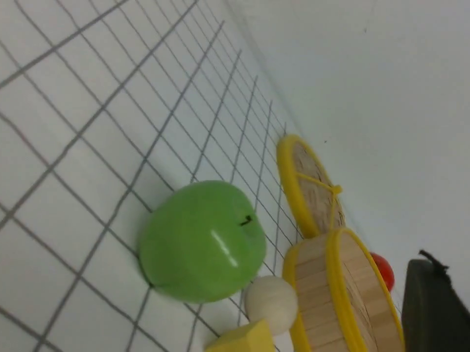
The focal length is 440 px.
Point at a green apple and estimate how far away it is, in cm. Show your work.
Pixel: (201, 236)
Opposite edges: (142, 270), (257, 219)
Apparent span = sqrt((257 - 142)**2 + (270 - 219)**2) = 126 px
Actual span ~ 7.9 cm
Depth = focal length * actual span / apparent span = 440 * 7.9 / 126 = 27.6 cm
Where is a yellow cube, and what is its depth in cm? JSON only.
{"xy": [249, 339], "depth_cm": 30.4}
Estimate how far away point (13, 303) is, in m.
0.196
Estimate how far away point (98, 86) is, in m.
0.312
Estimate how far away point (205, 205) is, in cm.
26.8
